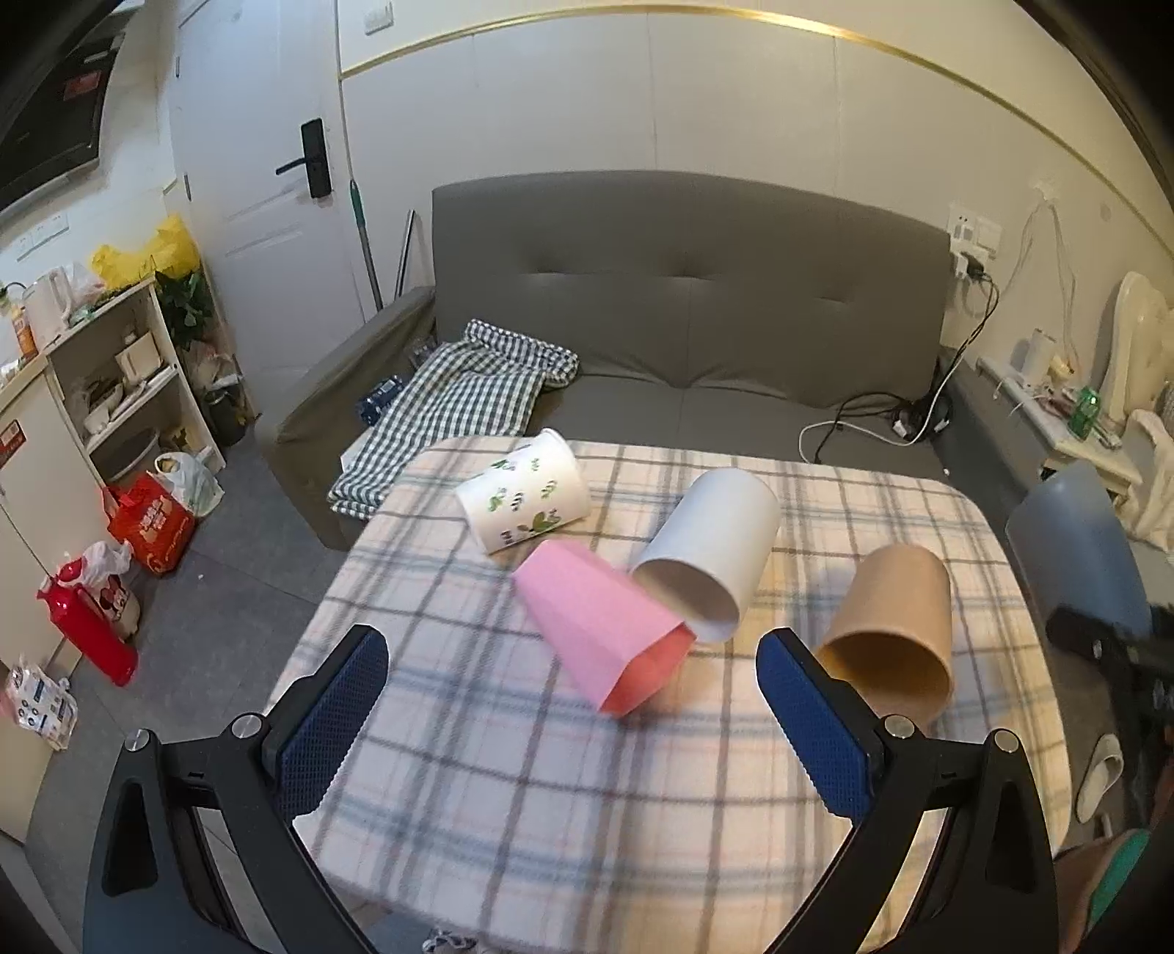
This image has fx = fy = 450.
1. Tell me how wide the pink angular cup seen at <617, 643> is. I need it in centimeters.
Somewhere near 5.5 cm.
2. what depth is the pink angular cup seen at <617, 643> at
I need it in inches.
It's 8.0 in away.
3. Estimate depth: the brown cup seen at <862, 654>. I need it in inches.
9.5 in from the camera.
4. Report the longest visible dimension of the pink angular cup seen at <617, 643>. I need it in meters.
Roughly 0.110 m.
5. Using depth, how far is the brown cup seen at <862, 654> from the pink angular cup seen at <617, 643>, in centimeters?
Somewhere around 17.8 cm.
